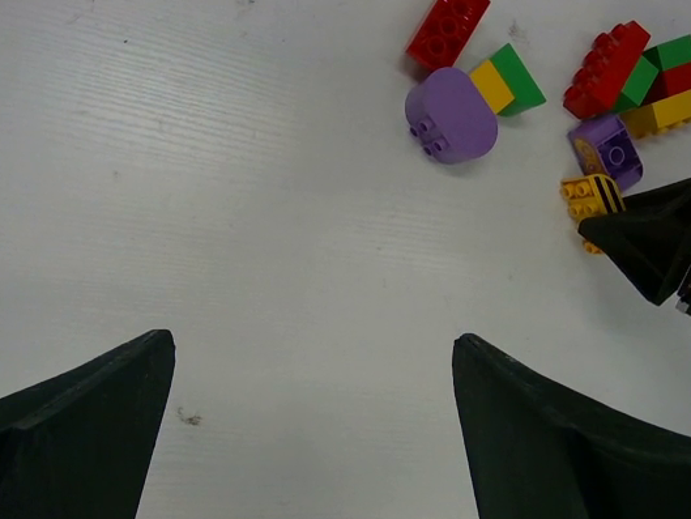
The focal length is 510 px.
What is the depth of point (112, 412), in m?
0.109
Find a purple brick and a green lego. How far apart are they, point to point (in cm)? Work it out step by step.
Purple brick: pixel (451, 119), depth ~ 32.6 cm
Green lego: pixel (506, 60), depth ~ 33.4 cm
Gap across the image ~ 5.7 cm
Depth gap = 33.4 - 32.6 = 0.8 cm
Total distance = sqrt(gap across the image**2 + depth gap**2) = sqrt(5.7**2 + 0.8**2) = 5.8 cm
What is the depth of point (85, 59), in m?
0.303
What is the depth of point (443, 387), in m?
0.373
